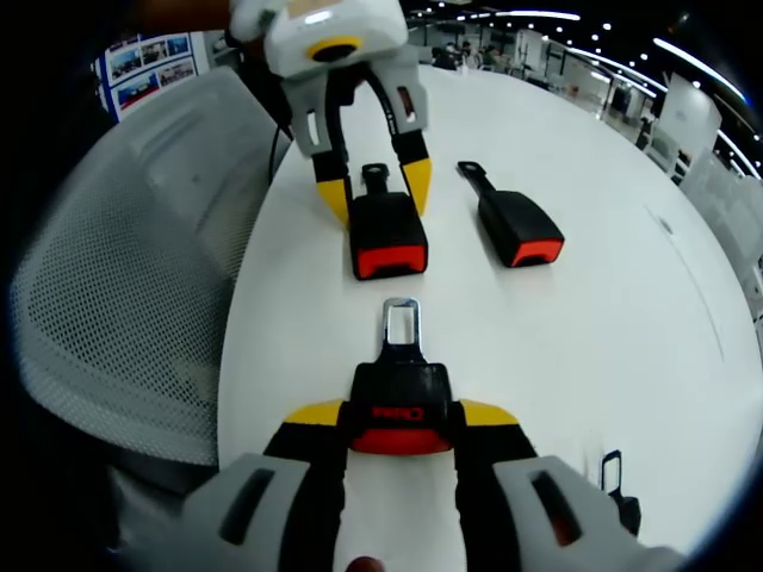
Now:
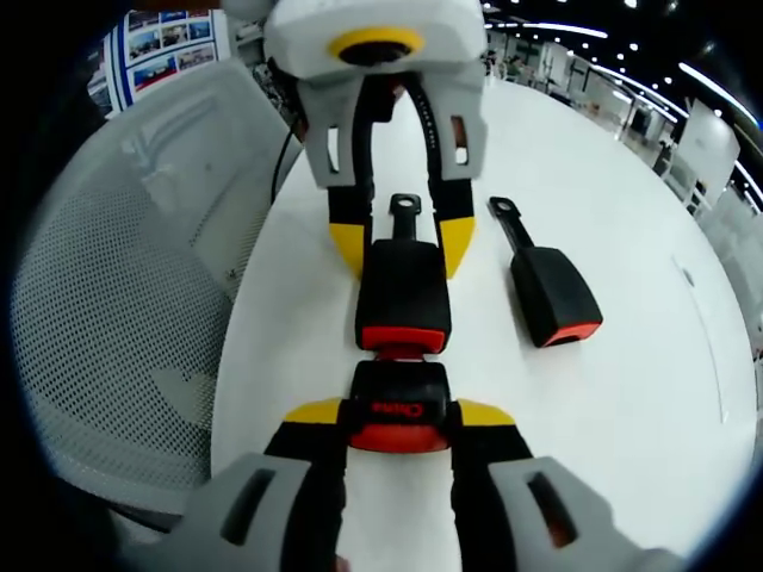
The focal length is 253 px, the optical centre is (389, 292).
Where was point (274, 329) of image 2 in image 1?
[277, 275]
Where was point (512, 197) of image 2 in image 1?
[478, 161]
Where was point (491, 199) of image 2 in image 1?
[459, 163]
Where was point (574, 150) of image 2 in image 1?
[543, 123]
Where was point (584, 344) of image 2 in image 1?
[554, 268]
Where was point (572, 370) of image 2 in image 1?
[547, 289]
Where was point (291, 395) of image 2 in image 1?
[293, 323]
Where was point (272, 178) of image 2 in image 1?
[267, 168]
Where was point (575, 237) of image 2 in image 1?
[540, 189]
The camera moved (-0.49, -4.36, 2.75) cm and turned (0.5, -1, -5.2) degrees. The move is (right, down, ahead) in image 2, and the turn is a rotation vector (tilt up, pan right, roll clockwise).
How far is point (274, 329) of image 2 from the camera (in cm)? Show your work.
In image 1: (277, 275)
Lens distortion: too large to triangulate
Depth by eye ≈ 15.4 cm
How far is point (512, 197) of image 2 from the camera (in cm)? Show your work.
In image 1: (478, 161)
Lens distortion: too large to triangulate
Depth by eye ≈ 23.8 cm
